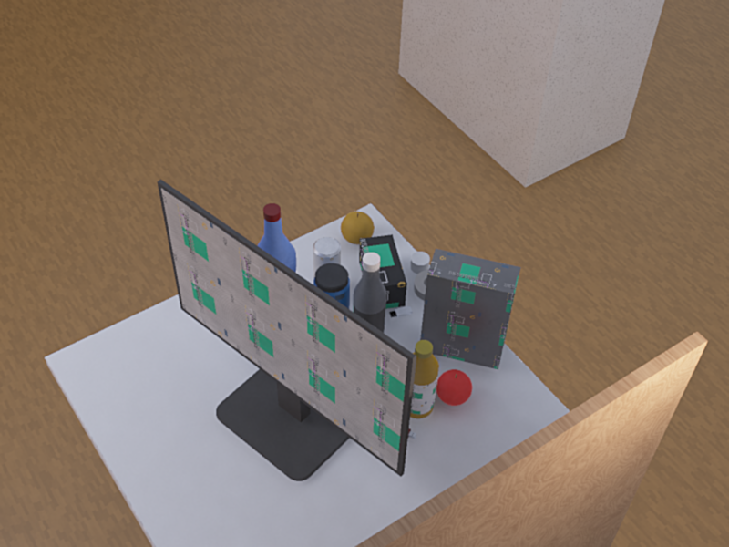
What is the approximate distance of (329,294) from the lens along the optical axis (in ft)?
5.862

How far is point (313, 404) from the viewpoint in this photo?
1641 millimetres

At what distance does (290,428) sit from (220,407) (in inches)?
5.24

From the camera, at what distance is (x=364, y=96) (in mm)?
3776

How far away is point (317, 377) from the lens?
1570 mm

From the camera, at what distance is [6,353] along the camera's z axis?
2949 mm

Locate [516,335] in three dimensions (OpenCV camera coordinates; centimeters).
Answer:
(46.7, 18.9, 303.8)

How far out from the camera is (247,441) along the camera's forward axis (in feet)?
5.642

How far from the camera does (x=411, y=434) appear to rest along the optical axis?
173.5 cm

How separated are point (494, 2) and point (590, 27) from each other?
1.052ft

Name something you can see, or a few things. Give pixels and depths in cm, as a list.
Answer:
- bottle (371, 294): 174.6 cm

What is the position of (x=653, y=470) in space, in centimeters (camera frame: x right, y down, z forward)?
(80.2, 54.7, 273.8)

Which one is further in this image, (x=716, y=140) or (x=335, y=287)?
(x=716, y=140)

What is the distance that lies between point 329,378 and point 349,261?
50.7 cm

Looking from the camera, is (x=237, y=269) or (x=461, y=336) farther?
(x=461, y=336)

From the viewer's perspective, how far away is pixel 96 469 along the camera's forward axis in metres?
2.700

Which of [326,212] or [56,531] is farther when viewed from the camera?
[326,212]

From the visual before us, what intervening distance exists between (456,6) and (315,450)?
208.1cm
